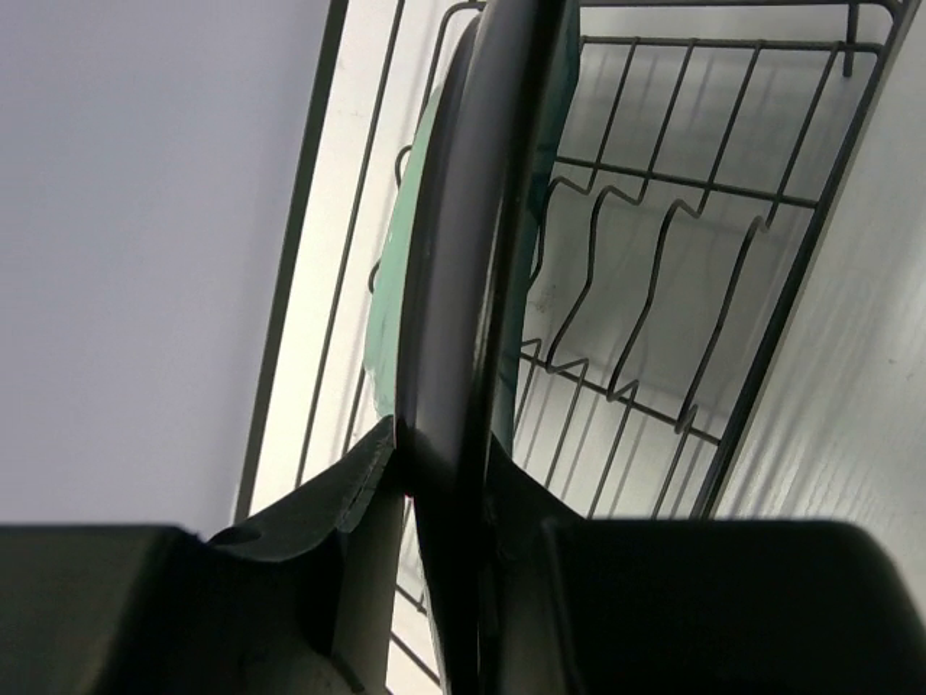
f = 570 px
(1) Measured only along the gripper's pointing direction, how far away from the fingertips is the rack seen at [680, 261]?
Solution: 13.5 cm.
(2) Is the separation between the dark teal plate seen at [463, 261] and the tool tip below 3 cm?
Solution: No.
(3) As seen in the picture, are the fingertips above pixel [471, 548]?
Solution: Yes.
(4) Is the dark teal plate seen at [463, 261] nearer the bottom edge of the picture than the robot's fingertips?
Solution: No.
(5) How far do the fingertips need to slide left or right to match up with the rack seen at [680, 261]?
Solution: Right 11.7 cm.
